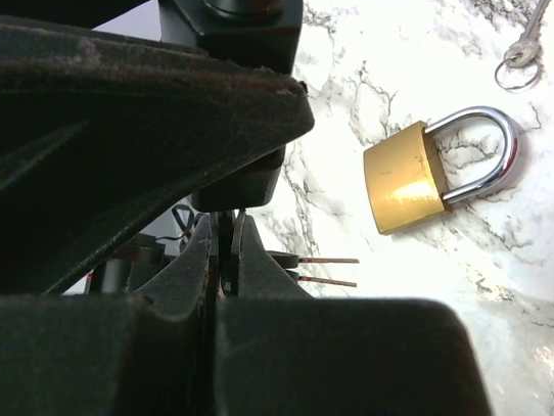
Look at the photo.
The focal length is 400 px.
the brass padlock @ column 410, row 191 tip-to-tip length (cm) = 9.8
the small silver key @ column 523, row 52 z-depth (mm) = 234
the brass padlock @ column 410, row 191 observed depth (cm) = 26.1
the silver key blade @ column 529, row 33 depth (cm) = 23.5
